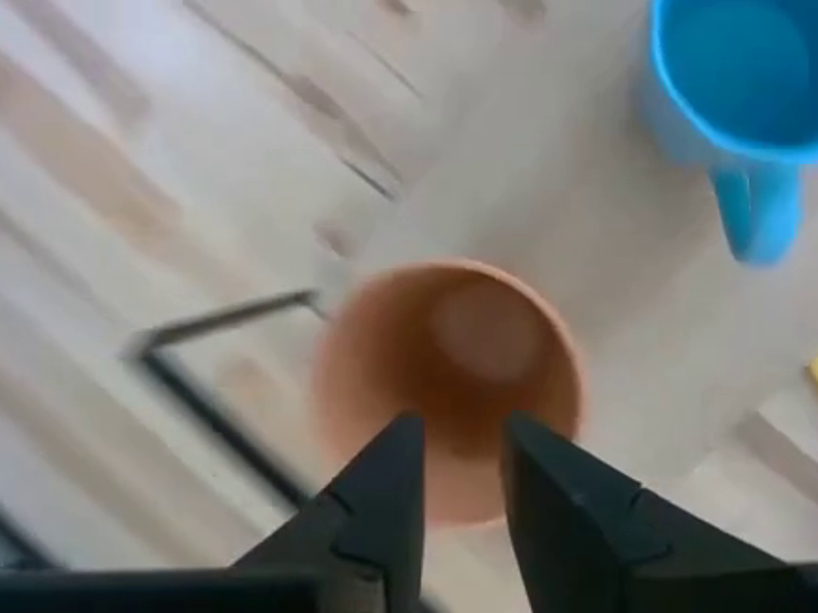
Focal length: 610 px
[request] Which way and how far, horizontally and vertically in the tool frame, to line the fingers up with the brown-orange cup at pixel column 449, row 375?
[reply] right 0.1 inches, down 2.4 inches
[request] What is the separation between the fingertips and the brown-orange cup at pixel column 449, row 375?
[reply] ~6.7 inches
